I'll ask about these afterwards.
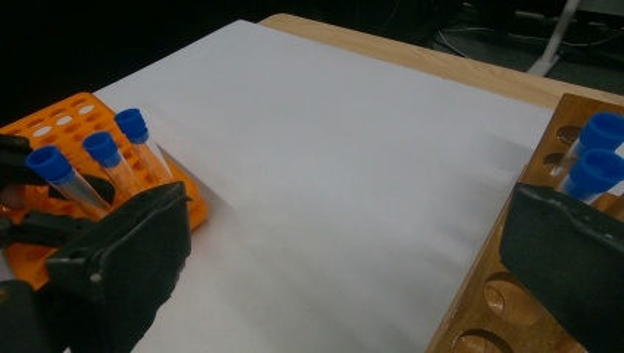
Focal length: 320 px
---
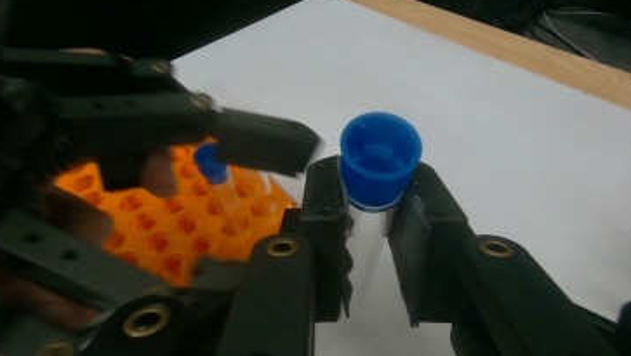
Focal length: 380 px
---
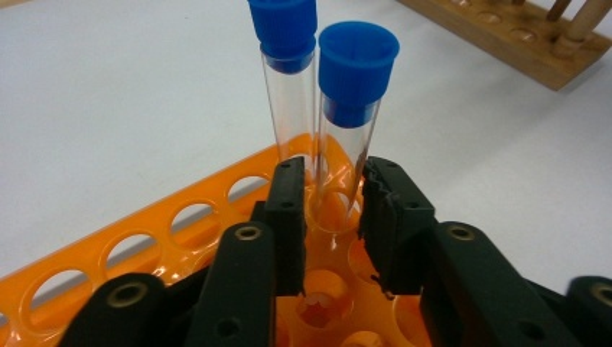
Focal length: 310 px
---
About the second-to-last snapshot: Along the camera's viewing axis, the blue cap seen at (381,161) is 8.9 centimeters out.
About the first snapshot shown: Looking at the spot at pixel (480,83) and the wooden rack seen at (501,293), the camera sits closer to the wooden rack seen at (501,293).
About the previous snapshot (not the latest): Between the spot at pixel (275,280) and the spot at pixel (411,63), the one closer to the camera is the spot at pixel (275,280).
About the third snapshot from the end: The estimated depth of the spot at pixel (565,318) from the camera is 6.8 centimeters.
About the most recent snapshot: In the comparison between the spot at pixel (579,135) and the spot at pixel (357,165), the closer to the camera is the spot at pixel (357,165).
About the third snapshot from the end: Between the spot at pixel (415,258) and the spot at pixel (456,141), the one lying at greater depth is the spot at pixel (456,141).
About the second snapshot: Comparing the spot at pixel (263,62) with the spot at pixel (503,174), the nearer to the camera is the spot at pixel (503,174).
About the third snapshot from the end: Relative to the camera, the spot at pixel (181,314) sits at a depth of 23.0 centimeters.
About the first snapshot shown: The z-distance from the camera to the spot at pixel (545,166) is 17.6 centimeters.
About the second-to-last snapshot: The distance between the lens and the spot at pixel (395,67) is 42.9 centimeters.
